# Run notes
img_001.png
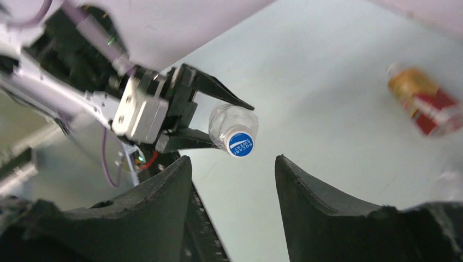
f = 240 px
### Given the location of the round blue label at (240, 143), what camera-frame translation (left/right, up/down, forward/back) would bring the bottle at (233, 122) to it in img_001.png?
Right 0.7 centimeters / down 2.2 centimeters / back 3.4 centimeters

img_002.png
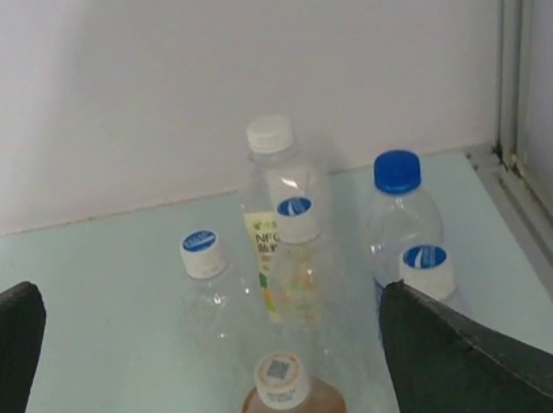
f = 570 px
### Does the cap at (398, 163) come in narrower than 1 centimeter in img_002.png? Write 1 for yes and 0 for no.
0

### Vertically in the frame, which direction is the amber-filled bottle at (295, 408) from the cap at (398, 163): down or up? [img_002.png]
Down

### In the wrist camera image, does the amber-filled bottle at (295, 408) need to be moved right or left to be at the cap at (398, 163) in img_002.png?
Right

